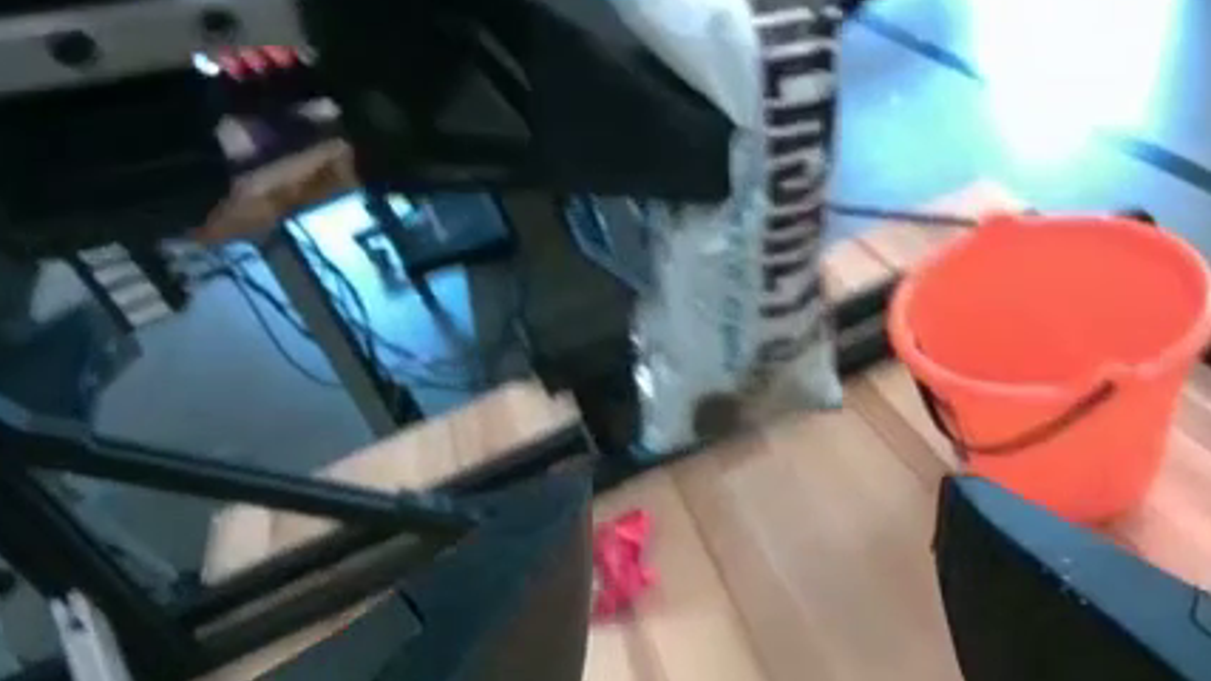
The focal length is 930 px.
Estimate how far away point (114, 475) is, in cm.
55.2
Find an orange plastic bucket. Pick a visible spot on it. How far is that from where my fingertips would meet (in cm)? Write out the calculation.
Where the fingertips would meet: at (791, 525), depth ≈ 10.9 cm
Orange plastic bucket: at (1056, 316), depth ≈ 57.1 cm
Forward = object depth - fingertip depth = 57.1 - 10.9 = 46.2 cm
Right of the fingertips ≈ 20.9 cm
Down from the fingertips ≈ -5.1 cm
Distance = √(forward² + right² + down²) = √(46.2² + 20.9² + (-5.1)²) = 51.0 cm
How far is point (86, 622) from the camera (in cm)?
58.1
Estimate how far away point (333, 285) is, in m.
1.704
